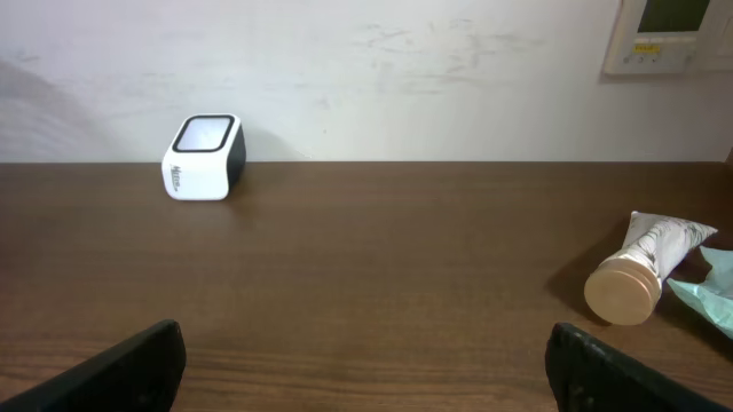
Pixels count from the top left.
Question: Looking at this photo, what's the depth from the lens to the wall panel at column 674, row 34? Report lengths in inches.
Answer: approx. 20.2 in

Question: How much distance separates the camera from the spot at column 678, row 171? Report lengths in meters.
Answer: approx. 0.582 m

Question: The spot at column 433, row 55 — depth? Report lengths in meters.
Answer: approx. 0.548 m

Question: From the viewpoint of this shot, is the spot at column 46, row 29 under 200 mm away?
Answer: no

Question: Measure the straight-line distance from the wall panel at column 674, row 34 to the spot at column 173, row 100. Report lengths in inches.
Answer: approx. 29.3 in

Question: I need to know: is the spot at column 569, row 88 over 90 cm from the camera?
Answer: no

